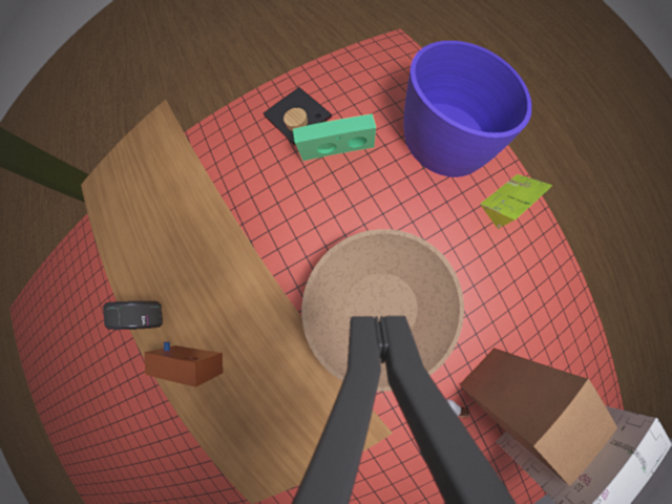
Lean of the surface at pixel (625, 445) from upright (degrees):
11 degrees
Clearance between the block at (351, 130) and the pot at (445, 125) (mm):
38 millimeters
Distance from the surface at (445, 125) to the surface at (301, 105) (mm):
221 millimeters
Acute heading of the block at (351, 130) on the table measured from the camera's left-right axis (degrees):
10 degrees
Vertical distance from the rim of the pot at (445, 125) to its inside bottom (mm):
116 millimeters
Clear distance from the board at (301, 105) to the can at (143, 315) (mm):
279 millimeters
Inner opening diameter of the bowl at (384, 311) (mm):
159 millimeters
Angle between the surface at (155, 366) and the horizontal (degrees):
0 degrees
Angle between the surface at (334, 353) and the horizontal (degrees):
51 degrees
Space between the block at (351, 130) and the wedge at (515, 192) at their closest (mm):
159 millimeters
